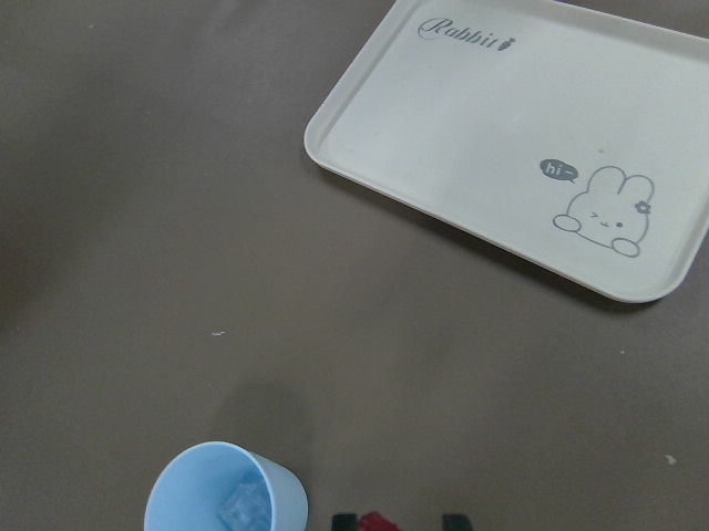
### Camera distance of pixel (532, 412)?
about 0.33 metres

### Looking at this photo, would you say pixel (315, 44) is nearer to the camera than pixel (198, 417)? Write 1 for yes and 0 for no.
0

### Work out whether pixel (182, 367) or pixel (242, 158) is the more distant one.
pixel (242, 158)

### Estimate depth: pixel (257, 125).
about 0.48 metres

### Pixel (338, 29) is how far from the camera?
about 0.50 metres

